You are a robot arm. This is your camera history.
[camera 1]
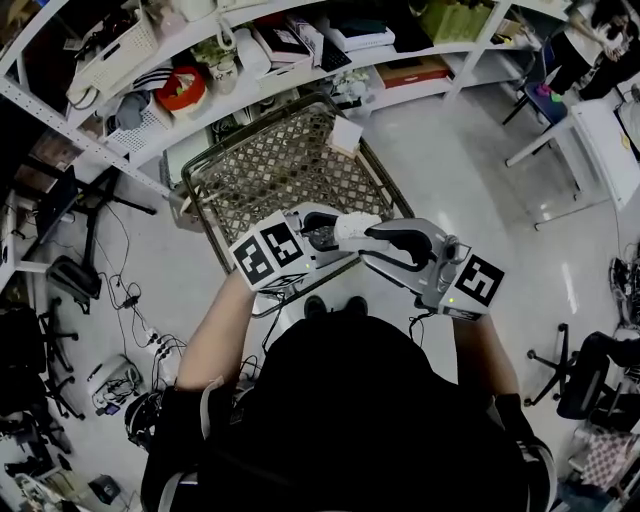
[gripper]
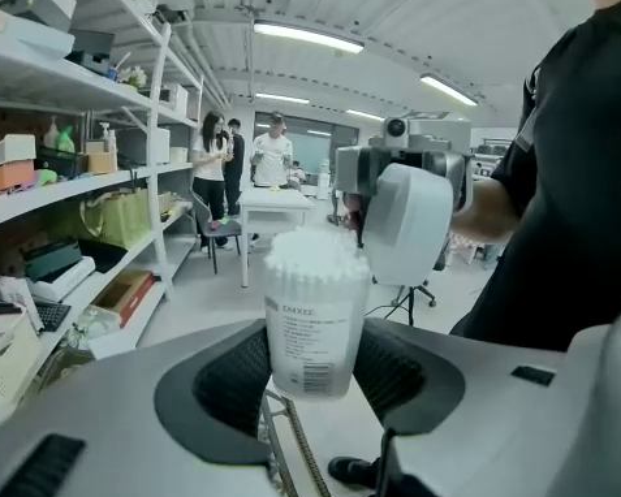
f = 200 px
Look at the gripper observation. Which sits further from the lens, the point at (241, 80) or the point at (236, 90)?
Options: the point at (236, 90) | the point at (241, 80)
the point at (236, 90)
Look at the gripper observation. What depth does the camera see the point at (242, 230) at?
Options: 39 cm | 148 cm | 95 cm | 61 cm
148 cm
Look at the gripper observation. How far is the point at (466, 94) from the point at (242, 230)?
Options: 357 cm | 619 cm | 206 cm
357 cm
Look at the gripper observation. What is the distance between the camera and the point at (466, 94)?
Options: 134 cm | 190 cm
190 cm
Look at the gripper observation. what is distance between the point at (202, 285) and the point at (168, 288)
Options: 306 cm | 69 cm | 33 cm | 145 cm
33 cm
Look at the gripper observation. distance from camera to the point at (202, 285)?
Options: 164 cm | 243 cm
164 cm
